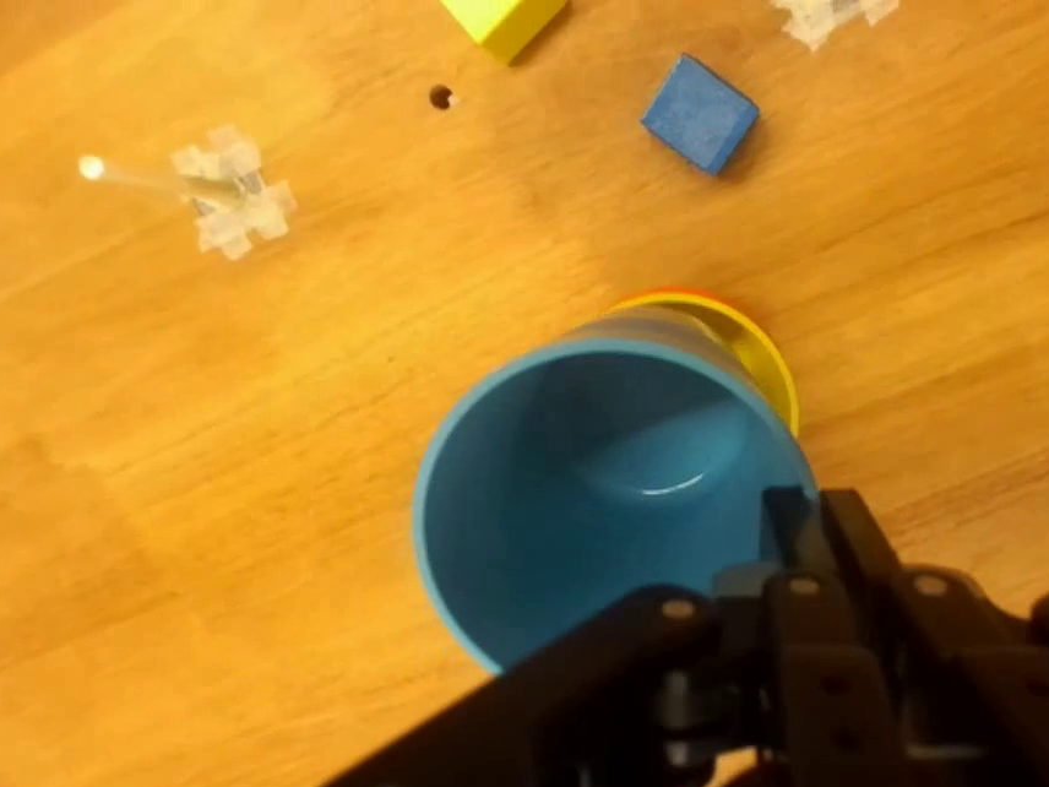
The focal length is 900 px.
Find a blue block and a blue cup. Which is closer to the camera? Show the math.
Blue block: pixel (700, 118), depth: about 32.1 cm
Blue cup: pixel (608, 455), depth: about 24.5 cm
Depths: 24.5 < 32.1
Answer: blue cup
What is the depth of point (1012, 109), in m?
0.34
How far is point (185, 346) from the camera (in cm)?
39.7
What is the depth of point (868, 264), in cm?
35.8
